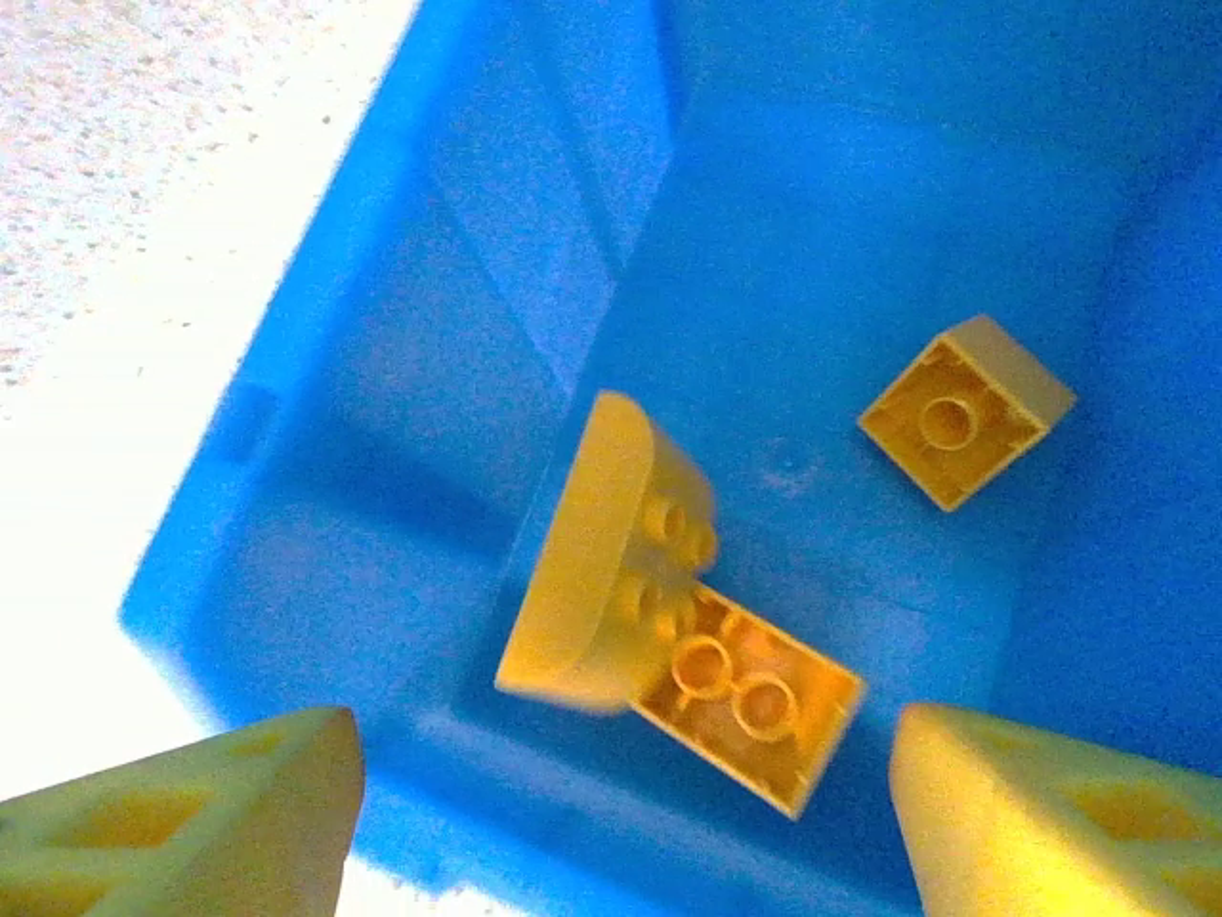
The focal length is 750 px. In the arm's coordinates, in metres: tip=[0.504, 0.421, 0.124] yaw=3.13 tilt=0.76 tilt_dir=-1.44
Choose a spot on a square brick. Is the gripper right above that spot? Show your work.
Square brick: pixel (961, 411)
Spot straight below the gripper: (670, 722)
Error right in the image ≈ 0.071 m
Error up in the image ≈ 0.070 m
Image right, in the arm's axes = (cos(yaw), sin(yaw)) = (cos(3.13), sin(3.13)) = (-1.000, 0.012)
Image up, in the arm's axes = (-sin(yaw), cos(yaw)) = (-0.012, -1.000)
Move = error right × image right + error up × image up = 0.071 × (-1.000, 0.012) + 0.070 × (-0.012, -1.000) = (-0.072, -0.069) m
Target = tip + move = (0.504, 0.421) + (-0.072, -0.069) = (0.432, 0.352) m
Length of the move = √((-0.072)² + (-0.069)²) = 0.100 m
Lined up (within 0.02 m)? 0.100 ≥ 0.02, so no
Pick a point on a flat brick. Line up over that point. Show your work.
Flat brick: pixel (749, 702)
Spot straight below the gripper: (670, 722)
Error right in the image ≈ 0.017 m
Error up in the image ≈ 0.004 m
Image right, in the arm's axes = (cos(yaw), sin(yaw)) = (cos(3.13), sin(3.13)) = (-1.000, 0.012)
Image up, in the arm's axes = (-sin(yaw), cos(yaw)) = (-0.012, -1.000)
Move = error right × image right + error up × image up = 0.017 × (-1.000, 0.012) + 0.004 × (-0.012, -1.000) = (-0.017, -0.004) m
Target = tip + move = (0.504, 0.421) + (-0.017, -0.004) = (0.487, 0.417) m
Length of the move = √((-0.017)² + (-0.004)²) = 0.017 m
Lined up before moving (within 0.02 m)? 0.017 < 0.02, so yes
